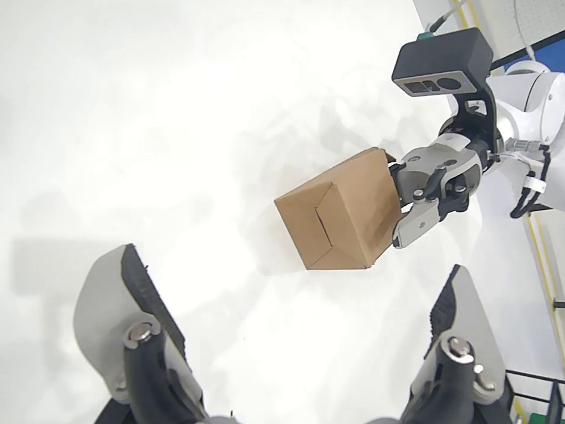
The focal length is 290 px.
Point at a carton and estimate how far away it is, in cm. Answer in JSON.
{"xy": [331, 215], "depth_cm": 24.1}
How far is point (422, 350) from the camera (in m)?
0.462
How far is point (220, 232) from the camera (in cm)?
23.9
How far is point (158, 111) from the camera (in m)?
0.210
